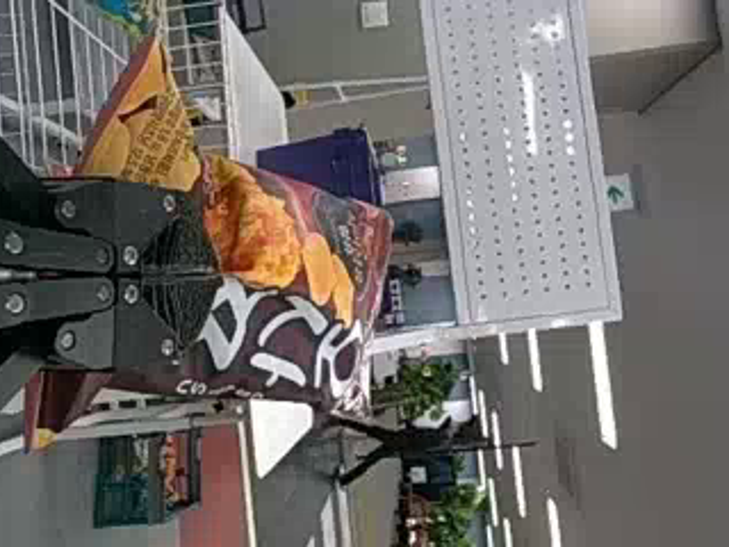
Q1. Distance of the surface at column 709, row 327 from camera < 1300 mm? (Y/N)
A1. N

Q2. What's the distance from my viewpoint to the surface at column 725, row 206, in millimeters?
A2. Its depth is about 2250 mm.

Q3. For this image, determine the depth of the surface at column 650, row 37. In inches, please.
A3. 86.1 in from the camera.

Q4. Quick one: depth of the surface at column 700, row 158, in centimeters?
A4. Roughly 241.6 cm.

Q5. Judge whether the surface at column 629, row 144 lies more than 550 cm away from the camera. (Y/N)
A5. N

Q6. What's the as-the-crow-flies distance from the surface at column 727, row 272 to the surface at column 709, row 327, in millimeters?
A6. Estimated: 337 mm.

